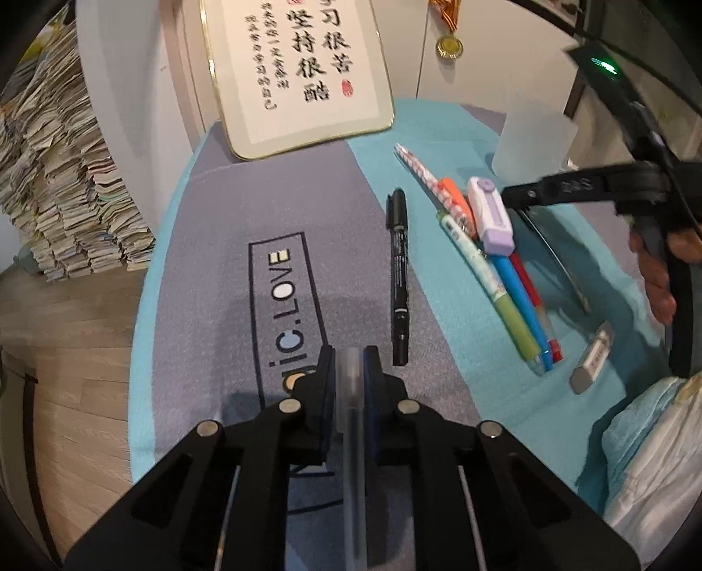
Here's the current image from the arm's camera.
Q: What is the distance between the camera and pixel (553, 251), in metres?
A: 0.182 m
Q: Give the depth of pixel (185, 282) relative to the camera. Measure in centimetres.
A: 15.2 cm
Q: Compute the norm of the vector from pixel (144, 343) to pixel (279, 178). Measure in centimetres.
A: 17.0 cm
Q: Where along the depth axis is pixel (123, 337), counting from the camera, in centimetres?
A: 64.0 cm
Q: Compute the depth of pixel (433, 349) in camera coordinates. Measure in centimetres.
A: 13.5 cm
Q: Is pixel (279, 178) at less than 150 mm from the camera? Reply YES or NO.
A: NO
